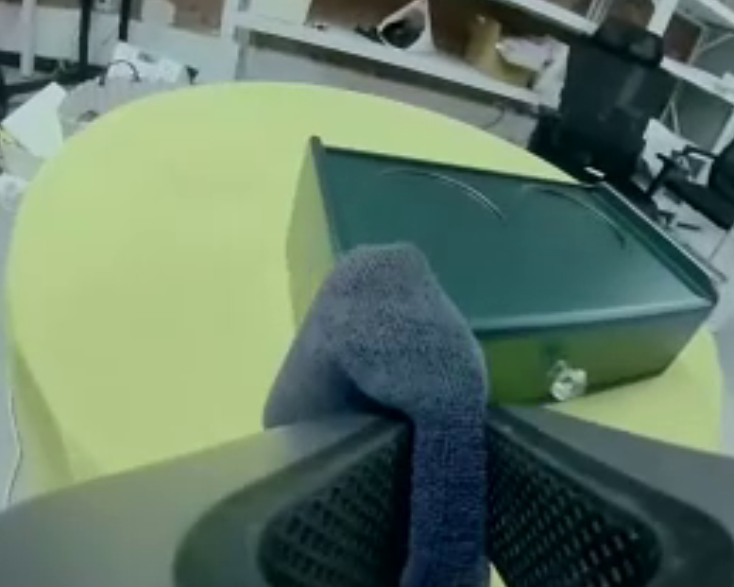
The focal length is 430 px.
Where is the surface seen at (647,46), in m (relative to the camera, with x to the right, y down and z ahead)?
(1.302, -1.121, 1.516)

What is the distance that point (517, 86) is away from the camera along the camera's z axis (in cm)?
185.2

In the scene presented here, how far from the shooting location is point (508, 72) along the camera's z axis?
70.73 inches

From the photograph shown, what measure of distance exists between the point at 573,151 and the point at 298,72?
1.601 meters

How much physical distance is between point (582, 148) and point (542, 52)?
20.28 inches

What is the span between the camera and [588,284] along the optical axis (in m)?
0.210

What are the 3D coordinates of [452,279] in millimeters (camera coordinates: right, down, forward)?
(38, -6, 191)

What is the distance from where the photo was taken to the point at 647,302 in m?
0.212

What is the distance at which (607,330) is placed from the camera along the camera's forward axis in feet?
0.650

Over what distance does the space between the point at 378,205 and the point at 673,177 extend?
260.1cm

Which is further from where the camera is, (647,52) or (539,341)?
(647,52)

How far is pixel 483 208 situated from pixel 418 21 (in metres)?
1.879

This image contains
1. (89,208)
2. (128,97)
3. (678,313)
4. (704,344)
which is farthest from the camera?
(128,97)

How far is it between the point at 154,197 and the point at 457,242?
22.6 cm

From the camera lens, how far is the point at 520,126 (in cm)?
262.6

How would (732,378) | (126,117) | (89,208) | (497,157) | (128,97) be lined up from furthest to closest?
(732,378) > (128,97) > (497,157) > (126,117) > (89,208)

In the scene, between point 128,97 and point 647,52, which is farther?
point 647,52

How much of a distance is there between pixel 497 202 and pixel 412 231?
74mm

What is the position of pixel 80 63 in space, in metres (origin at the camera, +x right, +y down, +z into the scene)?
(-1.506, -1.073, 1.838)

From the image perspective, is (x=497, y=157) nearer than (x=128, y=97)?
Yes

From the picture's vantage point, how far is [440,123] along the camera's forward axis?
0.599m

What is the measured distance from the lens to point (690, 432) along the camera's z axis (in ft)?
0.785

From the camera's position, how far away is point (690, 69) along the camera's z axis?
1.930 m
